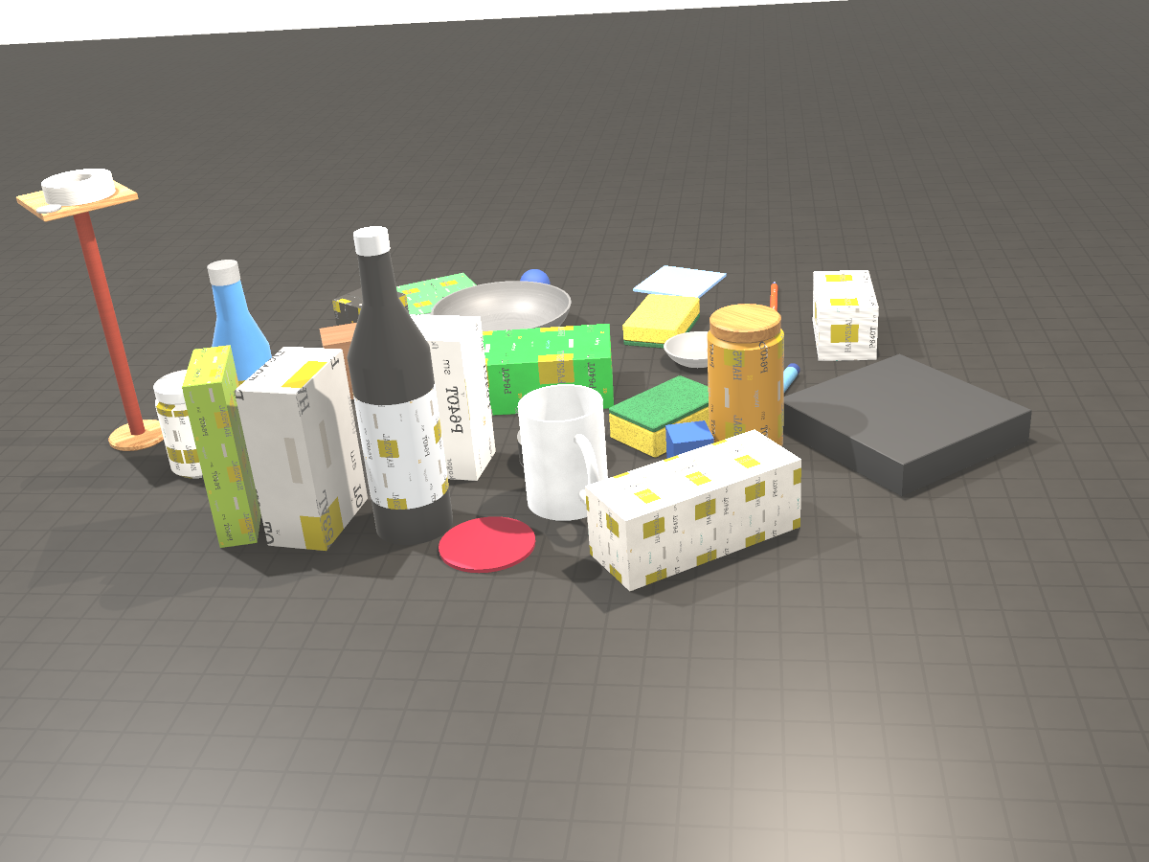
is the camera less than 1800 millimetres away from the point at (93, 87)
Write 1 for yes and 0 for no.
0
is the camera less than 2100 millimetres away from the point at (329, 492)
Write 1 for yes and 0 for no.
1
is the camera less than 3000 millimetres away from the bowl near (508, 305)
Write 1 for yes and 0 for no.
1
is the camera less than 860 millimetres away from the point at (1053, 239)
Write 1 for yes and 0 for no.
0
